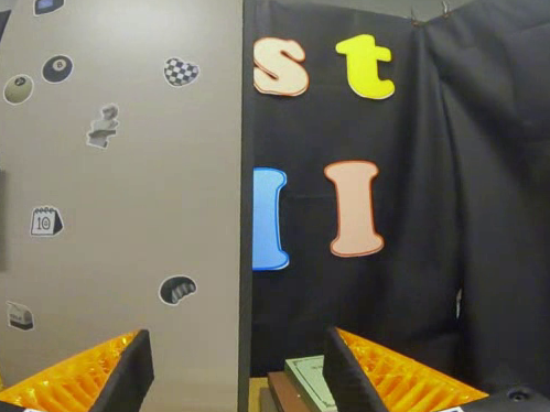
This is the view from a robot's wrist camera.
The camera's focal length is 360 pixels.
* **depth at the door at column 125, row 193:** 324 millimetres
* **distance from camera to pixel column 408, row 203:** 978 millimetres
* **pixel column 120, row 86 vs pixel column 284, row 89 nearer:** Pixel column 120, row 86
* **pixel column 284, row 89 distance from the door at column 125, row 193:** 773 millimetres
* **nearer the camera, pixel column 322, row 151 or pixel column 229, row 160:** Pixel column 229, row 160
* **nearer the camera, pixel column 367, row 111 or pixel column 166, row 9:** Pixel column 166, row 9
